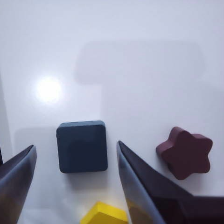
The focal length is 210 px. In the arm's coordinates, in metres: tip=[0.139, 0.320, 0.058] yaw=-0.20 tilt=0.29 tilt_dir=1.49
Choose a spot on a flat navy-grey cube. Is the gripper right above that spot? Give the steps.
Flat navy-grey cube: pixel (81, 147)
Spot straight below the gripper: (75, 149)
Offset right in the picture ≈ 0.004 m
Offset up in the picture ≈ 0.002 m
Picture right, in the arm's axes = (cos(yaw), sin(yaw)) = (cos(-0.20), sin(-0.20)) = (0.980, -0.199)
Picture up, in the arm's axes = (-sin(yaw), cos(yaw)) = (0.199, 0.980)
Move = offset right × picture right + offset up × picture up = 0.004 × (0.980, -0.199) + 0.002 × (0.199, 0.980) = (0.004, 0.001) m
New position = tip + move = (0.139, 0.320) + (0.004, 0.001) = (0.143, 0.321) m
Distance to move = √(0.004² + 0.001²) = 0.004 m
Lined up (within 0.02 m)? 0.004 < 0.02, so yes
